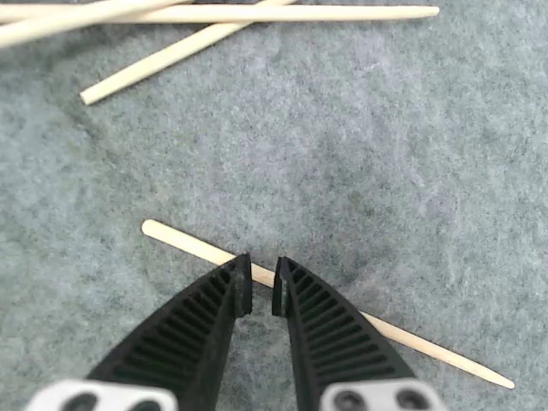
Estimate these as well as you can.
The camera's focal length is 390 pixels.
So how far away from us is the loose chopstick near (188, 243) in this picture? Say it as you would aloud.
fourteen centimetres
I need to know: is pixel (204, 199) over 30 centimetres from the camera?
nope
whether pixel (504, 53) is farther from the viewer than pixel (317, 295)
yep
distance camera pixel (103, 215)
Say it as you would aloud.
thirteen centimetres
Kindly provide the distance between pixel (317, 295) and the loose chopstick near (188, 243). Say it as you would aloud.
five centimetres
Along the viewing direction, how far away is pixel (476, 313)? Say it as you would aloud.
nineteen centimetres
